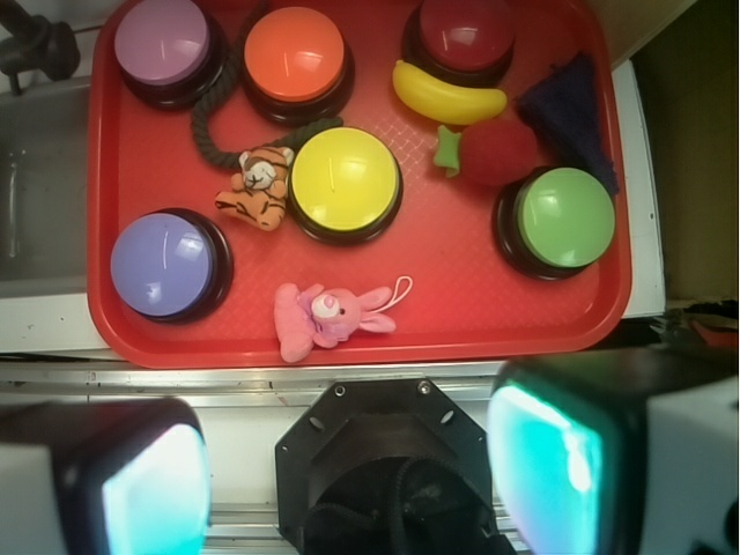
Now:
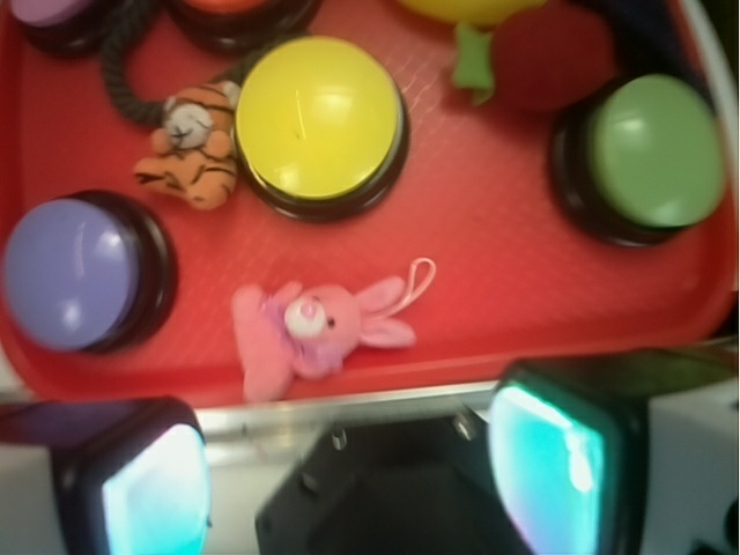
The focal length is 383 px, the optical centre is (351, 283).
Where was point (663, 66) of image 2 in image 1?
[577, 159]
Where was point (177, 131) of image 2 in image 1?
[253, 178]
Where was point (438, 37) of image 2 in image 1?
[427, 129]
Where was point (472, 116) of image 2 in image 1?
[445, 184]
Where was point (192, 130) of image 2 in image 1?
[263, 178]
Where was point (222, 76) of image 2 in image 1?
[280, 142]
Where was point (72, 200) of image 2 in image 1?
[171, 215]
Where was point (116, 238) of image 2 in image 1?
[196, 244]
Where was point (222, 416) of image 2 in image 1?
[255, 375]
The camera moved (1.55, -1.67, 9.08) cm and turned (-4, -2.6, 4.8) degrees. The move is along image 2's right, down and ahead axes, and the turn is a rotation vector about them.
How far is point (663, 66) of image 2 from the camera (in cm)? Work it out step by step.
Match in image 1: (577, 159)
Lens distortion: too large to triangulate
Depth by eye ≈ 17.7 cm
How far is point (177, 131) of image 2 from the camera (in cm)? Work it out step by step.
Match in image 1: (253, 178)
Lens distortion: small
Corrected for the turn = (253, 178) rotated by (4, 2.6, -4.8) degrees = (260, 158)
Shift in x = 260 − 177 = 83 px
Pixels from centre = 260 − 351 = -91 px
Depth = (focal length × move right − pixels from centre × move ahead) / shift = (383 × 1.55 − (-91) × 9.08) / 83 = (593.65 − (-826.28)) / 83 = 1419.93 / 83 = 17.1 cm
